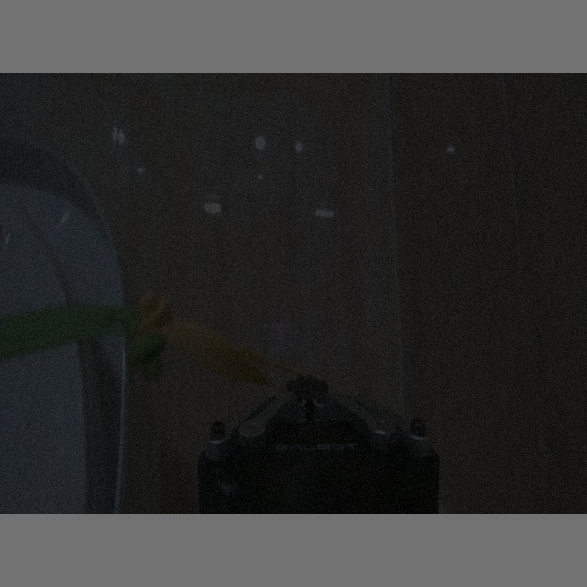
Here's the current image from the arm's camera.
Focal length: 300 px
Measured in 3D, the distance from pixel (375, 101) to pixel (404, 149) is 3.9 inches.
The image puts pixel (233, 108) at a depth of 21.9 inches.
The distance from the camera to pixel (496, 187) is 13.4 inches.
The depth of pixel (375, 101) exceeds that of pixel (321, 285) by 3.1 inches.
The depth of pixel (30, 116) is 20.0 inches.
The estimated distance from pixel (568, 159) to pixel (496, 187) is 3.2 inches.
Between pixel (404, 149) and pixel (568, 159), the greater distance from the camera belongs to pixel (404, 149).
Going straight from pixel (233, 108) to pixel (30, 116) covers 13.6 inches.
